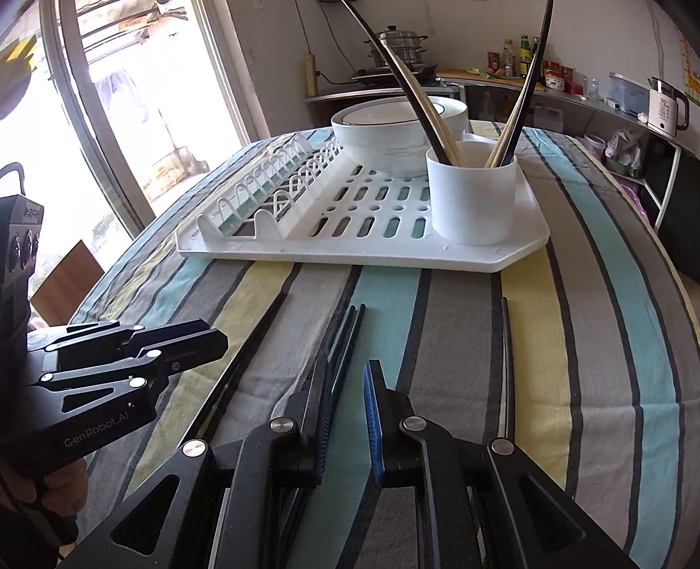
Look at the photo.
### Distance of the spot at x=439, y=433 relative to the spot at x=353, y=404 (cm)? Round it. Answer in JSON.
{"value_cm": 8}

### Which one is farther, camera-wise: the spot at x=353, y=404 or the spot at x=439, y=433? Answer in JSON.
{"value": "spot at x=353, y=404"}

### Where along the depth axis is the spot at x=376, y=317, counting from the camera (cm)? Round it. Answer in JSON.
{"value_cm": 18}

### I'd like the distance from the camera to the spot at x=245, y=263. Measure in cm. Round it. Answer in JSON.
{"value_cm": 25}

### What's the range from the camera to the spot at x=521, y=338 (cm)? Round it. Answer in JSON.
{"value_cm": 15}

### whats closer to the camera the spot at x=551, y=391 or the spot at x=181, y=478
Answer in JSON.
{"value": "spot at x=181, y=478"}

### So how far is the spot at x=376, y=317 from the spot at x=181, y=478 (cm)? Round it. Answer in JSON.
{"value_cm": 15}

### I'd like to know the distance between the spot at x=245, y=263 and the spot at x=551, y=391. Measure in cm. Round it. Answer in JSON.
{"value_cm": 26}

